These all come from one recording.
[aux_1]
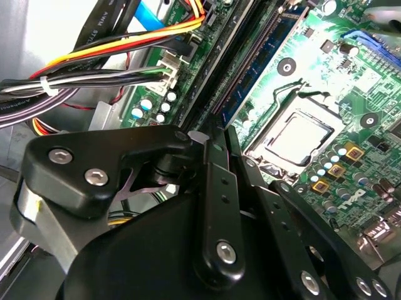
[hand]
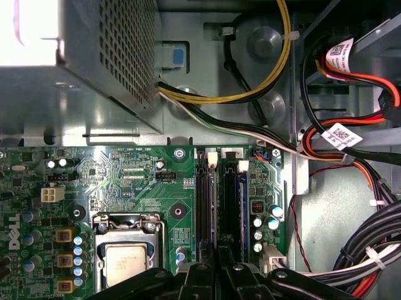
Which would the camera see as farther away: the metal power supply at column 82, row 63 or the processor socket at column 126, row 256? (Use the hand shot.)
the processor socket
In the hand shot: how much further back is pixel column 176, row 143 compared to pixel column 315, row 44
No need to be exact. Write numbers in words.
five centimetres
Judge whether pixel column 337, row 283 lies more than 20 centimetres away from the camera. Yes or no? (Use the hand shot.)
no
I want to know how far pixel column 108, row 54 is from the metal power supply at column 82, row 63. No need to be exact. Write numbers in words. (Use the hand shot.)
two centimetres
